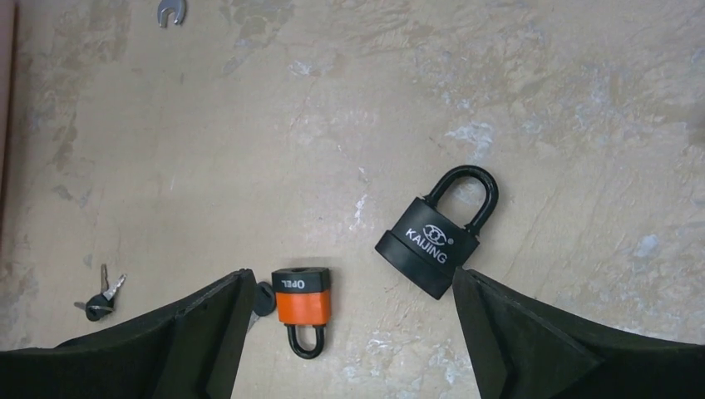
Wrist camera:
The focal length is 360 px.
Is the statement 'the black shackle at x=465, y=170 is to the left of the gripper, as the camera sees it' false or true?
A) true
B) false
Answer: B
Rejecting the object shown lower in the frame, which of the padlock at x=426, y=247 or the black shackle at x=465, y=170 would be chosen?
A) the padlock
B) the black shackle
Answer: B
